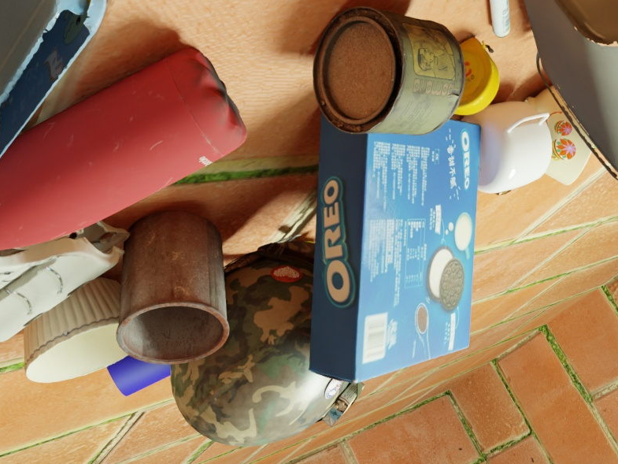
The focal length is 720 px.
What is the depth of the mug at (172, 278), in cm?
64.1
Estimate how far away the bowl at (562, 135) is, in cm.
81.9
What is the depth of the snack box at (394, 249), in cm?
68.4
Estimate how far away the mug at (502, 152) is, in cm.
77.2
